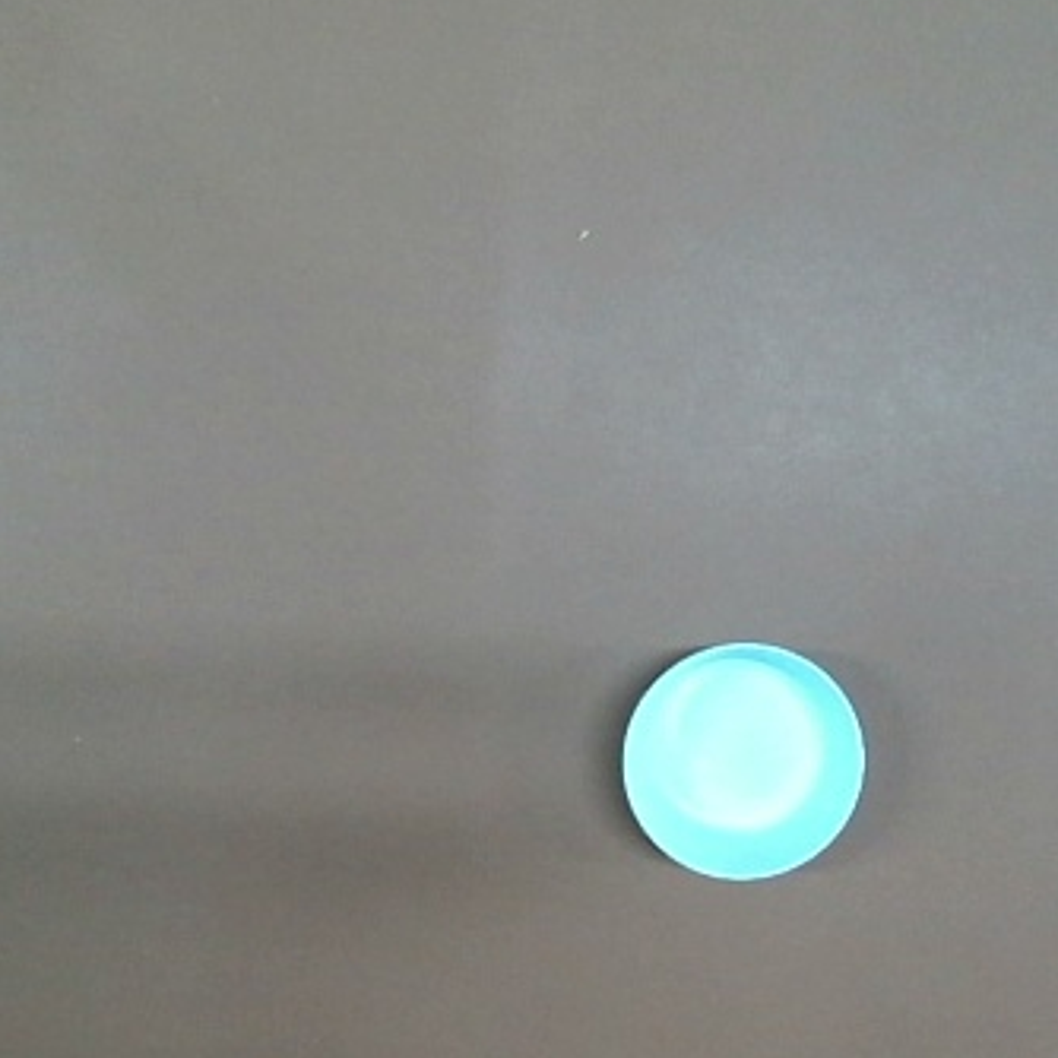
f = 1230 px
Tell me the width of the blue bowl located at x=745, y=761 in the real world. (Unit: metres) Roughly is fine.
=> Somewhere near 0.12m.
